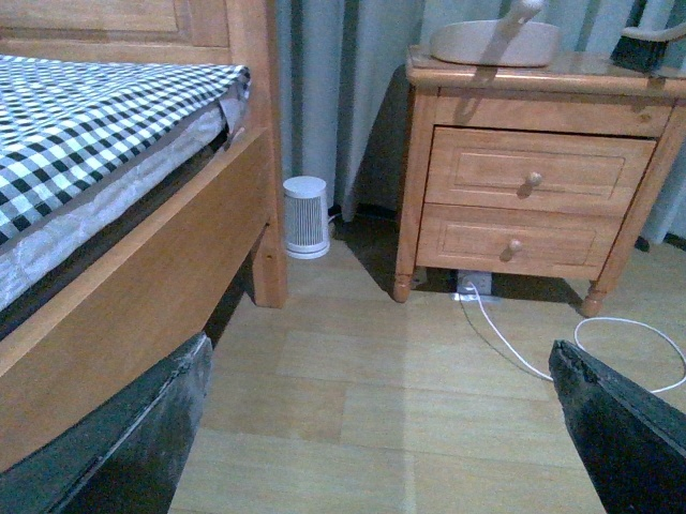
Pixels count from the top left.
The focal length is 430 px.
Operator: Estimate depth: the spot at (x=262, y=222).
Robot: 71.5 centimetres
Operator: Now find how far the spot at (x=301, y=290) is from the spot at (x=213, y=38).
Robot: 55.3 centimetres
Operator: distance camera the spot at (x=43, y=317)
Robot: 27.6 centimetres
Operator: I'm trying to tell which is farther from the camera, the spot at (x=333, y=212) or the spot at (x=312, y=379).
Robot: the spot at (x=333, y=212)
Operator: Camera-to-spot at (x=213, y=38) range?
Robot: 65.2 centimetres
